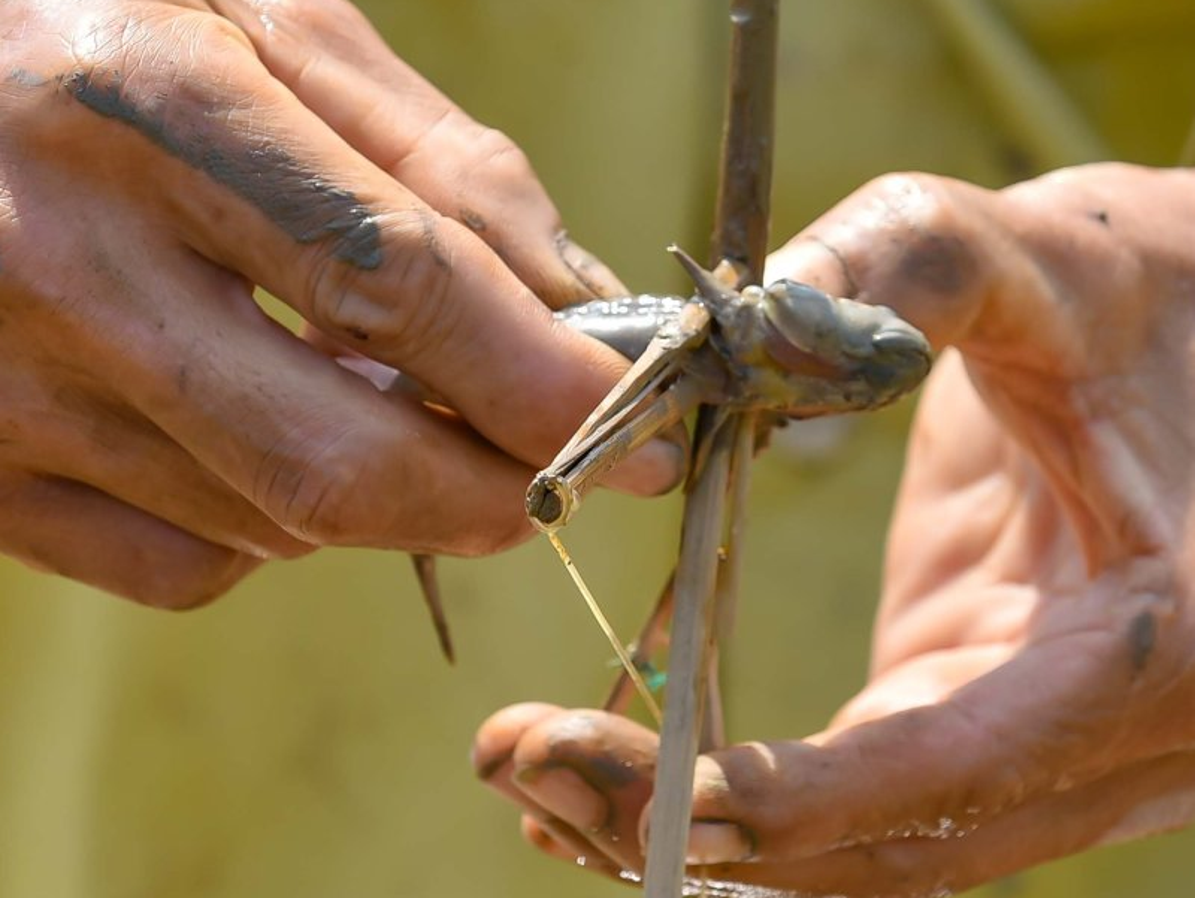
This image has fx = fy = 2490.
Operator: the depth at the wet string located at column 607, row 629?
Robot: The wet string located at column 607, row 629 sits about 32.7 centimeters away.
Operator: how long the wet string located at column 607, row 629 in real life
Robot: It measures roughly 3.0 centimeters.
